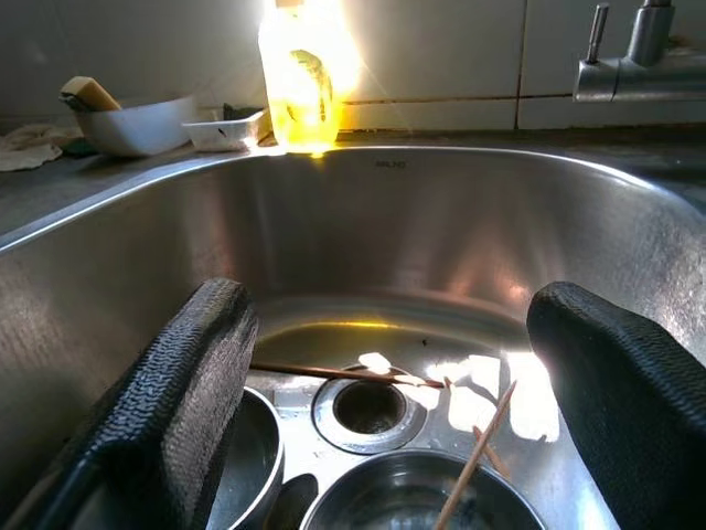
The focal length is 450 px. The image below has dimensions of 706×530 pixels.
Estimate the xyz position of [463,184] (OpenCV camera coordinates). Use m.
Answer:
(0.107, -0.073, 0.443)

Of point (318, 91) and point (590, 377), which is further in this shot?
point (318, 91)

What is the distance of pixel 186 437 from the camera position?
0.205 feet

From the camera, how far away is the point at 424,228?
1.571ft

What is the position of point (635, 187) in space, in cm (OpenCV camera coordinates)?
(20.2, -5.2, 32.2)

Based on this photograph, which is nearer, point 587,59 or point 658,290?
point 658,290

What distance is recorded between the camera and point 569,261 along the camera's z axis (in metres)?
0.385

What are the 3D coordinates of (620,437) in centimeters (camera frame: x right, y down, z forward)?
(4.2, 2.8, 7.1)

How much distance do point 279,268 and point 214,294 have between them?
0.438 metres

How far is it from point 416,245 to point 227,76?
31.3 centimetres

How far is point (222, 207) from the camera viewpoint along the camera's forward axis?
47.6 centimetres

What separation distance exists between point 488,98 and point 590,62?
143 millimetres

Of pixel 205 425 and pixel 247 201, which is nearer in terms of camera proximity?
pixel 205 425

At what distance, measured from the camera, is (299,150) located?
19.01 inches

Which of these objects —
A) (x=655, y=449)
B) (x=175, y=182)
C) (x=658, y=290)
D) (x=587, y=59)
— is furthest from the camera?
(x=175, y=182)

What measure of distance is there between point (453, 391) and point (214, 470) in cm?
39.3

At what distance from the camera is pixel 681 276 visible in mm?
259

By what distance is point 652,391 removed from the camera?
2.55 inches

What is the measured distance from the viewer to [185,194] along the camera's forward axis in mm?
452

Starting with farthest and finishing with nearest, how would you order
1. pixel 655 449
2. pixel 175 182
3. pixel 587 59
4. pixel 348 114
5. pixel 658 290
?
pixel 348 114
pixel 175 182
pixel 587 59
pixel 658 290
pixel 655 449

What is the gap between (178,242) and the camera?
1.478 ft

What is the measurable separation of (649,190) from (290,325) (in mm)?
373
